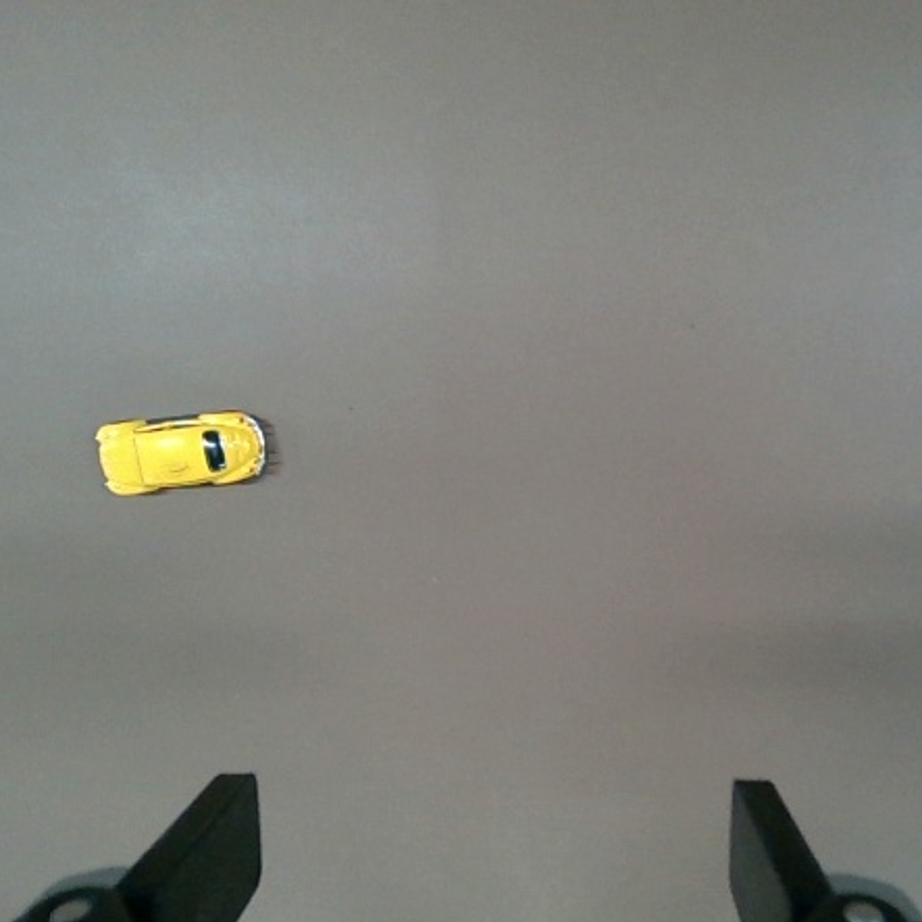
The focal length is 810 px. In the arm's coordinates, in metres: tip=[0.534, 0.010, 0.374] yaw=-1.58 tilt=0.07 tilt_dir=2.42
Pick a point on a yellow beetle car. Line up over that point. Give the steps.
Yellow beetle car: pixel (200, 448)
Where the gripper would land: (559, 497)
Offset right in the picture: about -0.221 m
Offset up in the picture: about 0.037 m
Picture right, in the arm's axes = (cos(yaw), sin(yaw)) = (cos(-1.58), sin(-1.58)) = (-0.009, -1.000)
Picture up, in the arm's axes = (-sin(yaw), cos(yaw)) = (1.000, -0.009)
Move = offset right * picture right + offset up * picture up = -0.221 * (-0.009, -1.000) + 0.037 * (1.000, -0.009) = (0.039, 0.221) m
Goal = tip + move = (0.534, 0.010) + (0.039, 0.221) = (0.573, 0.231) m
Distance to move = sqrt(0.039^2 + 0.221^2) = 0.224 m
Lined up before moving (within 0.02 m)? 0.224 >= 0.02, so no
